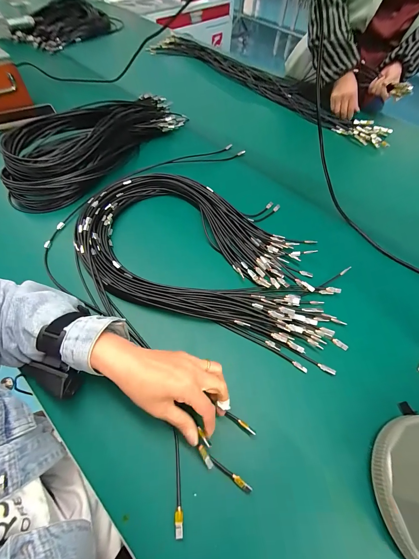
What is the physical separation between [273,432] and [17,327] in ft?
1.251

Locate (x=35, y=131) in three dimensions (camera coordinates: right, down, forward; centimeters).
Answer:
(-42.2, -36.0, 58.4)

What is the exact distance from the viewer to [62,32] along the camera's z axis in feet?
3.631

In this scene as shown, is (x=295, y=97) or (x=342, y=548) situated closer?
(x=342, y=548)

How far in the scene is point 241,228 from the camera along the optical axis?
0.484 metres

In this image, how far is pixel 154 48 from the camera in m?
1.046

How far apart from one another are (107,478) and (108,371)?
0.140 metres

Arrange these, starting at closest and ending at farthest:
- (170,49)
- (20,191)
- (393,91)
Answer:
(20,191)
(393,91)
(170,49)

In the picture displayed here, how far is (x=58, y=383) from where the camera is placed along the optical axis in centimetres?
28.5

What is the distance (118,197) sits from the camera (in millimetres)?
520

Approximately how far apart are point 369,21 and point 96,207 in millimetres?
965

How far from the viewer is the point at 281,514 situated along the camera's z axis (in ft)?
1.003

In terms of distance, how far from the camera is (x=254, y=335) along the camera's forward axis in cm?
38.0

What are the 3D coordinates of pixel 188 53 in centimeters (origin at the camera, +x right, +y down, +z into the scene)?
(-9.0, -97.6, 103.9)

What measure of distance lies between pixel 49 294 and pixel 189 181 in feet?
1.129

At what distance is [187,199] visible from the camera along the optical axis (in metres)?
0.540

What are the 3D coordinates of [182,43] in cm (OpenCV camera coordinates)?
(-11.9, -103.9, 106.2)

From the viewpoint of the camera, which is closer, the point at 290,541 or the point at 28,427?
the point at 28,427

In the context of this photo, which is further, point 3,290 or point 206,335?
point 206,335

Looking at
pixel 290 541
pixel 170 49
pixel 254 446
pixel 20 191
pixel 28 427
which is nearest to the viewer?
pixel 28 427

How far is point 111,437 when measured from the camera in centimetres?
30.8

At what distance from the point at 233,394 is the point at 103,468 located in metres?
0.204

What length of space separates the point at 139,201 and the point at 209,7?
2.054 metres
